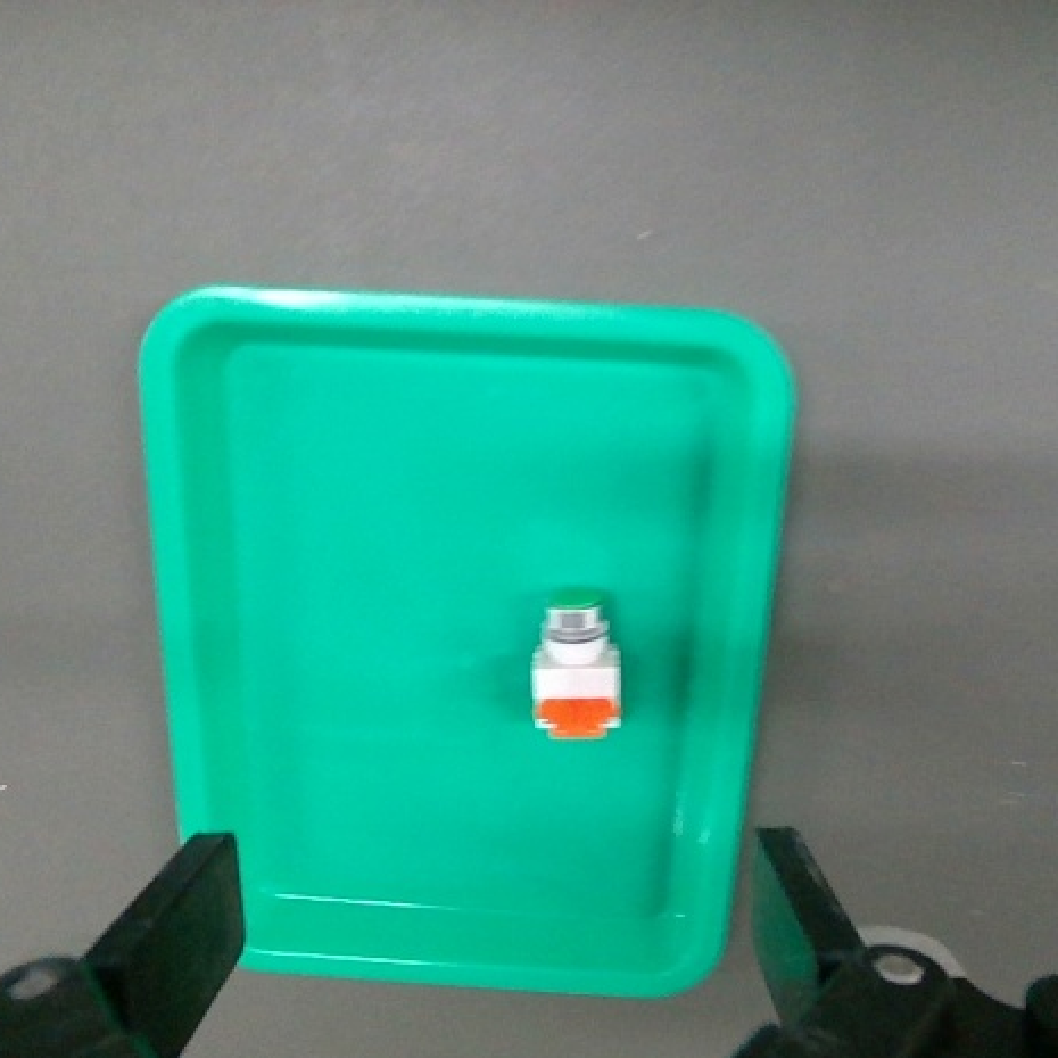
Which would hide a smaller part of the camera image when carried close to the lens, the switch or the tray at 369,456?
the switch
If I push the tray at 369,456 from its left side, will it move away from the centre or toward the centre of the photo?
toward the centre
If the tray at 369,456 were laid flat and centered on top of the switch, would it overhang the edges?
yes
